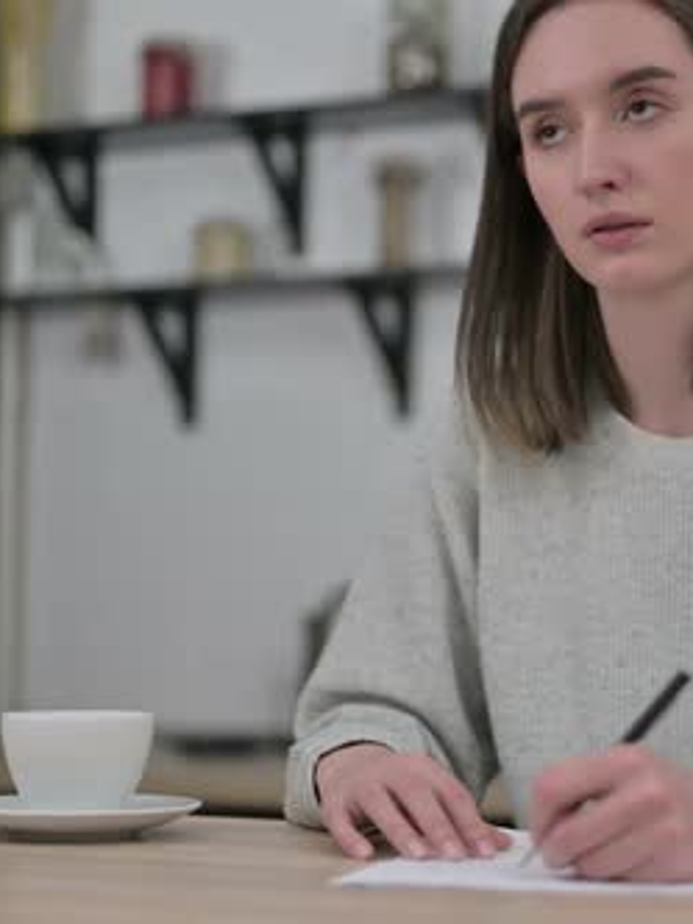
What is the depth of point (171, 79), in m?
3.410
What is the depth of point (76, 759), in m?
1.309
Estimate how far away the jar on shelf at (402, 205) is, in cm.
327.1
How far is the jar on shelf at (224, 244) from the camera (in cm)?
337.5
